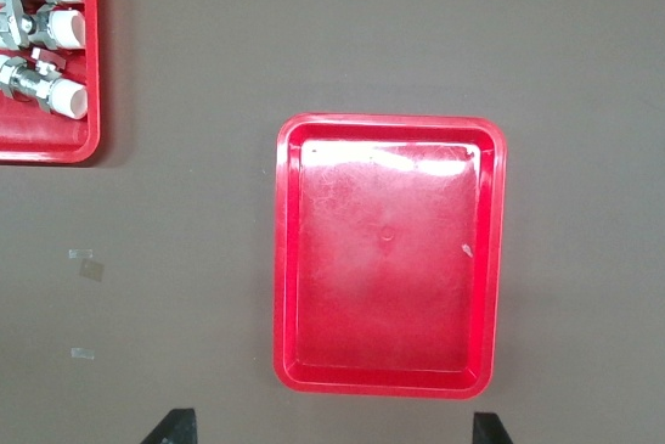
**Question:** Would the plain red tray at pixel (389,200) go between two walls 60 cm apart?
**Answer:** Yes

